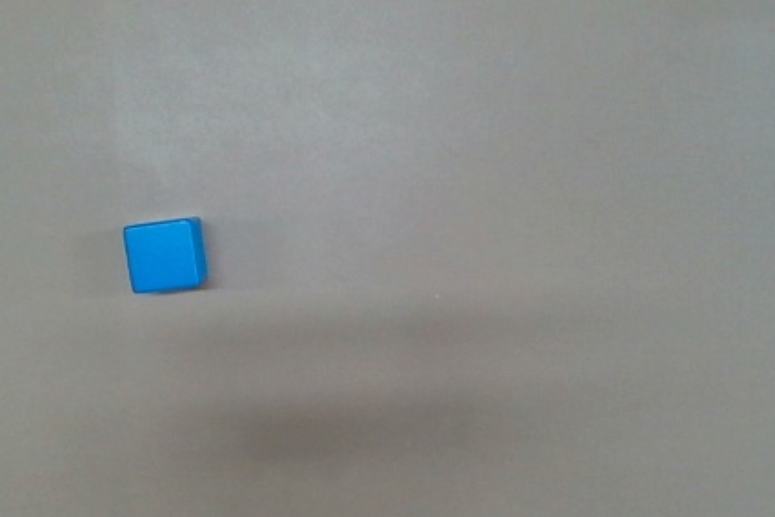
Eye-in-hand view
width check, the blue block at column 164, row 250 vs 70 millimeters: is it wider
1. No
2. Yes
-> 1
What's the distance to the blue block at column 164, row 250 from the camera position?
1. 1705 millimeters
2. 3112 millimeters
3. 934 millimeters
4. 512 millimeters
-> 4
